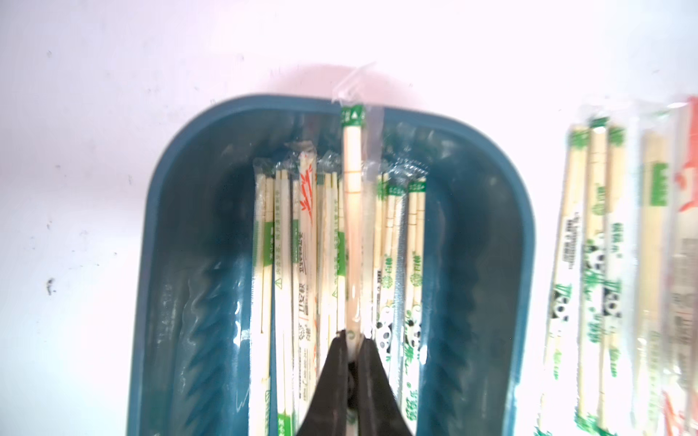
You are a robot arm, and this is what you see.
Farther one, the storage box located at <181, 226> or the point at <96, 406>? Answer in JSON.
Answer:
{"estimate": "point at <96, 406>"}
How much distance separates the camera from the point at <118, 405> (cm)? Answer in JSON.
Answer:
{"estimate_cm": 16.8}
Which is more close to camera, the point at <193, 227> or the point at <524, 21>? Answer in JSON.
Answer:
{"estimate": "point at <193, 227>"}
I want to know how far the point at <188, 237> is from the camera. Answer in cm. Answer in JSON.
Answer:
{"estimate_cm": 12.0}
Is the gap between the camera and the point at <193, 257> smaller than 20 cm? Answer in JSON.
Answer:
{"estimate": true}
